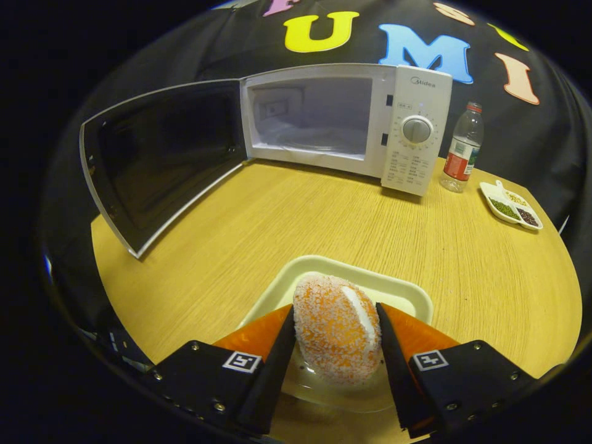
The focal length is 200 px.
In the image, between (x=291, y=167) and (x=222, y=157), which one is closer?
(x=222, y=157)

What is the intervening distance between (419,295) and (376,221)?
139mm

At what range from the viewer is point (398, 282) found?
6.32 inches

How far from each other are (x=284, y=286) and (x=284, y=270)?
0.018 m

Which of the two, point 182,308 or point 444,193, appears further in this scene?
point 444,193

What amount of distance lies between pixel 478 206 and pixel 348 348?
0.382 metres

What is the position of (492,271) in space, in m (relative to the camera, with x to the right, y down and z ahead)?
(0.250, 0.074, 0.152)

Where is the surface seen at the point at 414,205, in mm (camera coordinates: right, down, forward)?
(192, -33, 281)

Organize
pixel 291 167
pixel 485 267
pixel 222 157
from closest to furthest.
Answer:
pixel 485 267
pixel 222 157
pixel 291 167

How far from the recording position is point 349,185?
34.2cm

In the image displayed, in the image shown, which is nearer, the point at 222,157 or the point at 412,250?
the point at 412,250

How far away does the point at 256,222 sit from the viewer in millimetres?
281

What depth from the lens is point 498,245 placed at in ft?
0.587

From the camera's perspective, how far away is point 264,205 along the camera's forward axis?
31.3cm

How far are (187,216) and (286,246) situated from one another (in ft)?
0.667

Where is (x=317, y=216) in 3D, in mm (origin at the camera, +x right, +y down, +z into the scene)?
(31, -8, 279)

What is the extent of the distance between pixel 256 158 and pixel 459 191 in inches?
18.84

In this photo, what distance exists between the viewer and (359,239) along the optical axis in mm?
235

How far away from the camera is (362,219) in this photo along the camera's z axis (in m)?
0.264

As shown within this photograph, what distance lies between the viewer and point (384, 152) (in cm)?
28.3

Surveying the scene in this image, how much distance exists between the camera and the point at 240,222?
0.286 metres

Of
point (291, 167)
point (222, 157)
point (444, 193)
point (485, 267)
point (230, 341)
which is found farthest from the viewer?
point (291, 167)

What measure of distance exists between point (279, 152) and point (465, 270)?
0.404m
